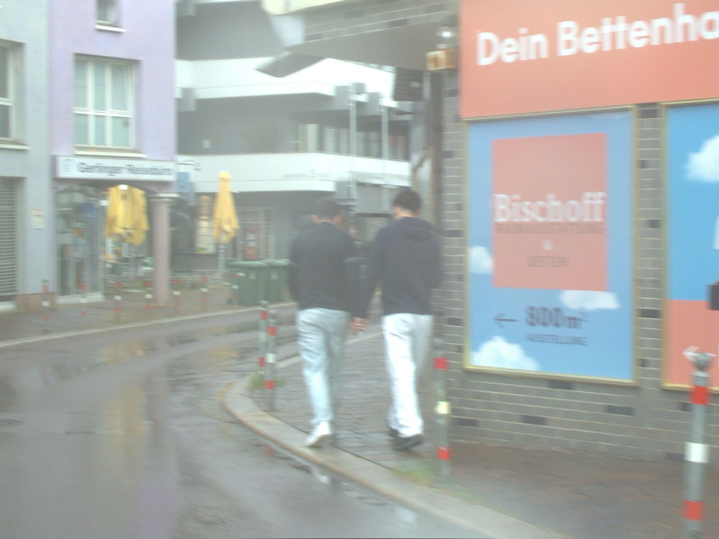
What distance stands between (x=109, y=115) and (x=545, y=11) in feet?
84.3

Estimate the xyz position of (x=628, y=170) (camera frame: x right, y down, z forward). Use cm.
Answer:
(178, -65, 1021)

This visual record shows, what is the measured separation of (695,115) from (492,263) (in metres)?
2.05

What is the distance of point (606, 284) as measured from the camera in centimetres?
1036

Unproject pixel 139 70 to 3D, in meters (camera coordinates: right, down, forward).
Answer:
(-5.18, -4.65, 36.13)

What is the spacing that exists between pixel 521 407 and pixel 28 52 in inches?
945

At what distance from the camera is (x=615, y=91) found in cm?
1025

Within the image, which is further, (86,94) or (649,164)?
(86,94)

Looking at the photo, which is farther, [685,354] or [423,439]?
[423,439]

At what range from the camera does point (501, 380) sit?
36.6 ft

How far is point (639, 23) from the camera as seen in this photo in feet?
33.0

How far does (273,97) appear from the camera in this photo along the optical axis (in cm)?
5812

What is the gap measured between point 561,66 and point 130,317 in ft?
66.1

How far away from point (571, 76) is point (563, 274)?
1358 mm

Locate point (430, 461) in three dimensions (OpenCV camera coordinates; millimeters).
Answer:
(437, 1176, 9505)

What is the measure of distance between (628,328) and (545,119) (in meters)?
1.60

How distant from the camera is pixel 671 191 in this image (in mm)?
9936

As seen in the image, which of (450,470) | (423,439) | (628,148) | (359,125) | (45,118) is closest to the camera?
(450,470)

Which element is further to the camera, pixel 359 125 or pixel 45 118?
pixel 359 125

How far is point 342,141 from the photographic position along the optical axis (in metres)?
61.5

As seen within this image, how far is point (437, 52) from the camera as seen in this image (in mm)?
13238

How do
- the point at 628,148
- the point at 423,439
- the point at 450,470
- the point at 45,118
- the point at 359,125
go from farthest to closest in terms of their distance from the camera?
the point at 359,125 > the point at 45,118 > the point at 423,439 > the point at 628,148 > the point at 450,470

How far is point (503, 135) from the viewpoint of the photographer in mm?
11083
